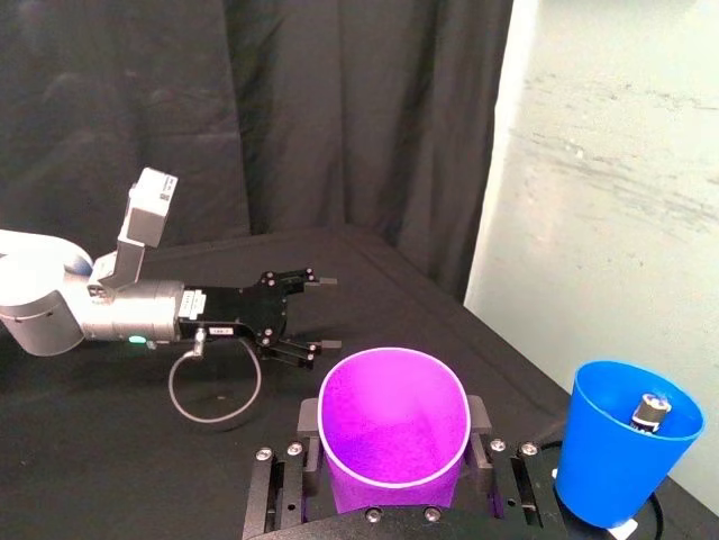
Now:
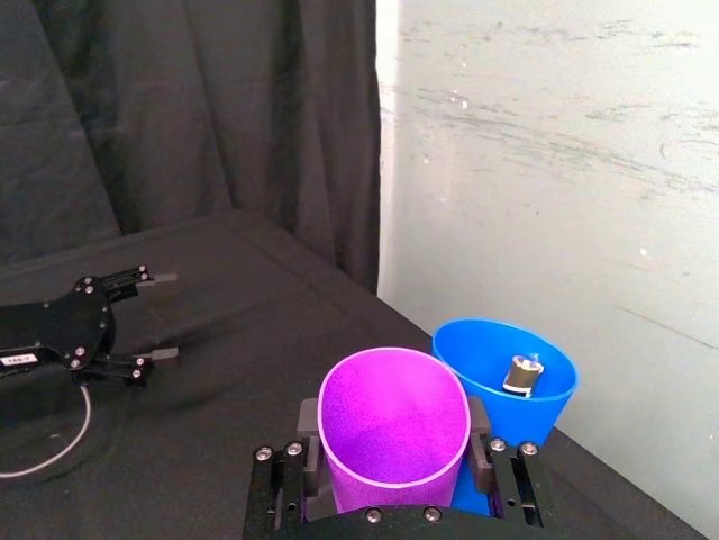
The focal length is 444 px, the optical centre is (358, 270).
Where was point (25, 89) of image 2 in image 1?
[205, 107]
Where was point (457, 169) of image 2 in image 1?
[562, 212]
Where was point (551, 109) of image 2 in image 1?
[670, 170]
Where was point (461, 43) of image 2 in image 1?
[584, 98]
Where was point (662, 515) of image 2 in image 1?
out of view
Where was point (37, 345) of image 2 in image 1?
[237, 322]
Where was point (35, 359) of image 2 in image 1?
[232, 332]
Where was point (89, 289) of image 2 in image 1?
[271, 282]
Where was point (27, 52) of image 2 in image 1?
[213, 78]
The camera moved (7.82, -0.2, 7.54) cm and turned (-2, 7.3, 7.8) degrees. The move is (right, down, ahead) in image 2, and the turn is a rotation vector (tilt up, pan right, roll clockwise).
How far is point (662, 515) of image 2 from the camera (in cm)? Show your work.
Match in image 1: out of view, so can't triangulate
Estimated depth ≈ 31.3 cm
